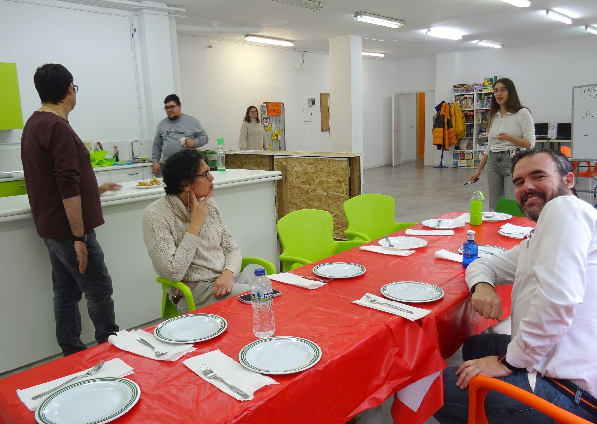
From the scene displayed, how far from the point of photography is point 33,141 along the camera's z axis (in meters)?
2.39

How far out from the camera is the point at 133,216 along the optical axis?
3.13 m

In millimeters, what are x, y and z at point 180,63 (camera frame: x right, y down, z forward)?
(-2058, -2572, 7987)

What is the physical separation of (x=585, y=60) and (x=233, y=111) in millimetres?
8284

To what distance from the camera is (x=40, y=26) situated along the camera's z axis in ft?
17.8

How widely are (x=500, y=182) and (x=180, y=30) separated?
215 inches

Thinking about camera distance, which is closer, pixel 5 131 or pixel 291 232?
pixel 291 232

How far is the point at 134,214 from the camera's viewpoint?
3141 millimetres

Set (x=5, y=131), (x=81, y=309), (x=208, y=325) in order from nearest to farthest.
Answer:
(x=208, y=325), (x=81, y=309), (x=5, y=131)

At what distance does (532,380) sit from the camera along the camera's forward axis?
1.40m

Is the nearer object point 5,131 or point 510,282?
point 510,282

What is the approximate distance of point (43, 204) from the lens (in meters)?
2.44

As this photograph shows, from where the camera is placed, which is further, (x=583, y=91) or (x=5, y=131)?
(x=583, y=91)

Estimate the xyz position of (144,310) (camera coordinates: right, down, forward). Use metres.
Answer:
(-1.09, 0.70, 3.24)

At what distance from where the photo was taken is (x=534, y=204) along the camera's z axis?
1.60 m

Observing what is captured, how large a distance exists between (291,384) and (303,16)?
701 cm

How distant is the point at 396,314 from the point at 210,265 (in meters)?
1.19

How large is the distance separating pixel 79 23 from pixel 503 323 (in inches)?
232

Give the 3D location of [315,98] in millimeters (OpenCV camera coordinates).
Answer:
(398, -2696, 10868)

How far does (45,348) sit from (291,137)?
7.95 m

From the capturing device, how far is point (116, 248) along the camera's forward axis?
120 inches

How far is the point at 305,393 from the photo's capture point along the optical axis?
1.23 m

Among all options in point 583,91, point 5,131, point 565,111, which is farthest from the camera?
point 565,111
